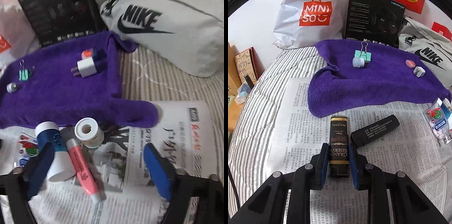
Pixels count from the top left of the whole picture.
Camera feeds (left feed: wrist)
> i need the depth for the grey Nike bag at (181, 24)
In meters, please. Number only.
0.133
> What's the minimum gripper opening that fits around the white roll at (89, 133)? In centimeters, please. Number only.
2.7
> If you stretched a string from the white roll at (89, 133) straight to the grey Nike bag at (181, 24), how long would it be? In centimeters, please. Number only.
20.1
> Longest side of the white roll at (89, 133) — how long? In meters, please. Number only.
0.041
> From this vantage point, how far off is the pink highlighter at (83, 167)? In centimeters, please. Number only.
14.1
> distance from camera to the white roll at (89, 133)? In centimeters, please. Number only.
14.5
